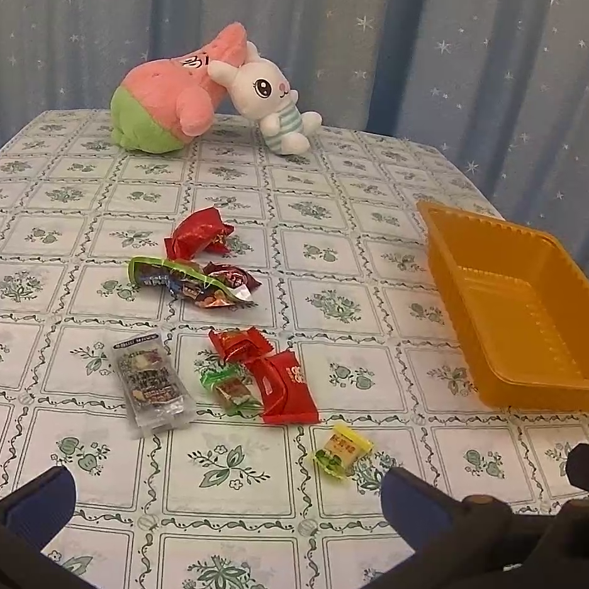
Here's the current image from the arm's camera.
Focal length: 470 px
(1) Would the test x < width / 2 evaluate to true for the red wrapper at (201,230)? Format: JSON
Solution: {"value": "yes"}
(2) Flicking between left and right images of a stereo camera here, which would appear to jump more: the red packet at (289,403) or the white rabbit? Format: JSON
Solution: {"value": "the red packet"}
(3) Would a camera move just long enough to touch the white rabbit be too short to touch the red packet at (289,403)? Format: JSON
Solution: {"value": "no"}
(4) For a loop over y counting up from 0 in top-left-origin pixel coordinates, which is reached first, the white rabbit or the red wrapper? Format: JSON
Solution: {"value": "the white rabbit"}
